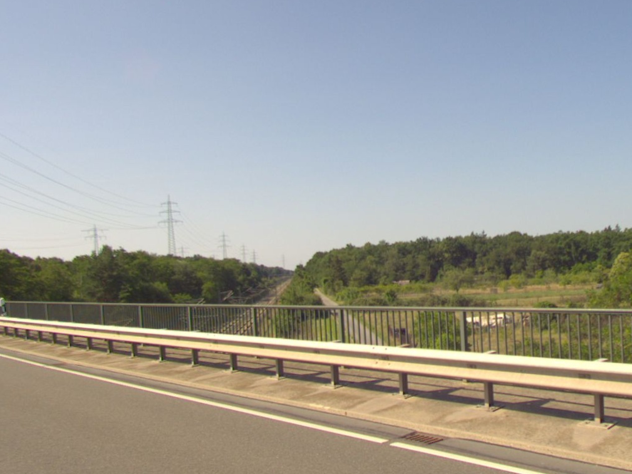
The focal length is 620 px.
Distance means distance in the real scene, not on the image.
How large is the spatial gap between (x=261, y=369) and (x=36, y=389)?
134 inches

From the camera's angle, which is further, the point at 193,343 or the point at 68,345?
the point at 68,345

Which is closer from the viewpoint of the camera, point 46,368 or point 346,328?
point 346,328

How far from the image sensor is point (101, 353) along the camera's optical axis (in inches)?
605

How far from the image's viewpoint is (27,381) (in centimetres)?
1175

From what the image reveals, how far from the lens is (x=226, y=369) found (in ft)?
36.8

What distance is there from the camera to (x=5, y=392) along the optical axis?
33.8ft

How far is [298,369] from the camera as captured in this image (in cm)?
1039

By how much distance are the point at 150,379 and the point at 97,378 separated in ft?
3.92

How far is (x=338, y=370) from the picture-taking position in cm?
993

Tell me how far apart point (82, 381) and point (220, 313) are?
2780mm

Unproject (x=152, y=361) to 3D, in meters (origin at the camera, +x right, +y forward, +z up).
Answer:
(-3.21, 13.00, -2.44)

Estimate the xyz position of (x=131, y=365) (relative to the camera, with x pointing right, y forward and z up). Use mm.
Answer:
(-3550, 12837, -2476)

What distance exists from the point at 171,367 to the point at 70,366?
3.15 meters

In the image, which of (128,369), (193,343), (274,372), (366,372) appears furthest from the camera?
(128,369)

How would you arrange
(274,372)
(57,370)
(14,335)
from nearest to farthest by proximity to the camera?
(274,372) < (57,370) < (14,335)

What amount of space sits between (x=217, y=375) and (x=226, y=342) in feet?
2.26

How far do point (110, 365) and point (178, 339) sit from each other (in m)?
2.31

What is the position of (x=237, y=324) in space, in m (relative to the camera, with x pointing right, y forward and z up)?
(-1.45, 12.15, -1.63)

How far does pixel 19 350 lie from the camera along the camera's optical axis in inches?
687

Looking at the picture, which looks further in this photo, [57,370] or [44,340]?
[44,340]

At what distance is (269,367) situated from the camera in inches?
430

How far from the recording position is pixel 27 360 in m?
15.5
